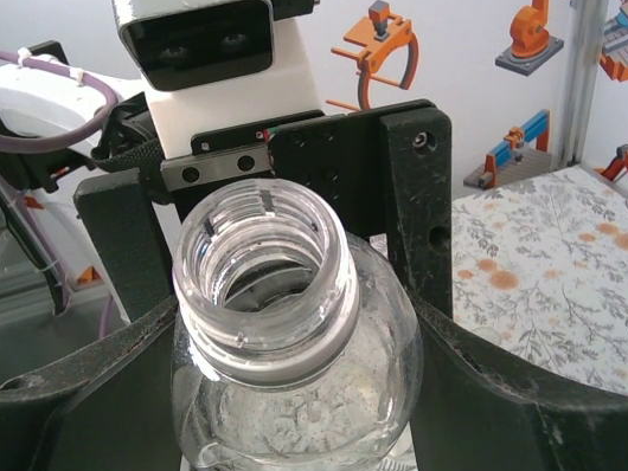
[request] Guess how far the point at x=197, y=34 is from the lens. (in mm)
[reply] ~131 millimeters
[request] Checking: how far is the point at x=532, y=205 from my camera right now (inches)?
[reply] ~32.6 inches
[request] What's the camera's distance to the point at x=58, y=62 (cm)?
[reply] ~38.9 centimeters
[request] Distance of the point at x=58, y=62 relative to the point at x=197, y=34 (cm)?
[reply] ~33.0 centimeters
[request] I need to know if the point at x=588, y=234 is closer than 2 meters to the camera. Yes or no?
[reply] Yes
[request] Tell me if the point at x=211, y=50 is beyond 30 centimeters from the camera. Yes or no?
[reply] No
